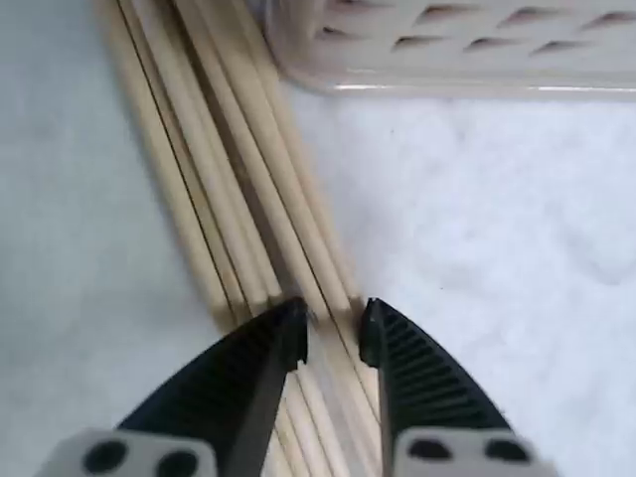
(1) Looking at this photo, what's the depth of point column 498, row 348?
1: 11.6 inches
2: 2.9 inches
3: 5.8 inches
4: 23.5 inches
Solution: 3
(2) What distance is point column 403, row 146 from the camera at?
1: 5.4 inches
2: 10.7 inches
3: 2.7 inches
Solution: 1
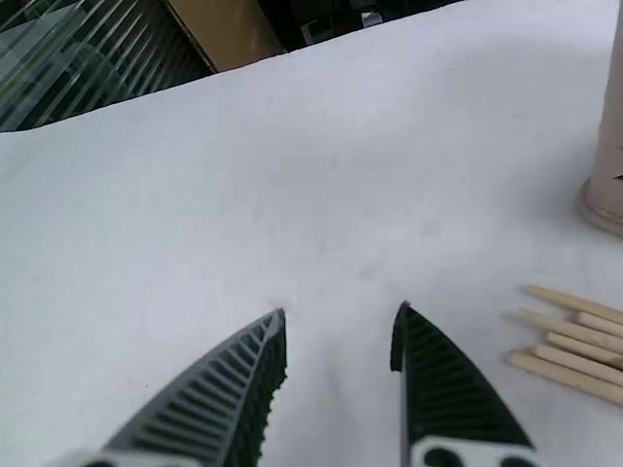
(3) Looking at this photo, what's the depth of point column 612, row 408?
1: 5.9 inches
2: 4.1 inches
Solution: 1
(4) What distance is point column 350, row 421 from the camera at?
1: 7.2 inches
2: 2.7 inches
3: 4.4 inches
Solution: 1
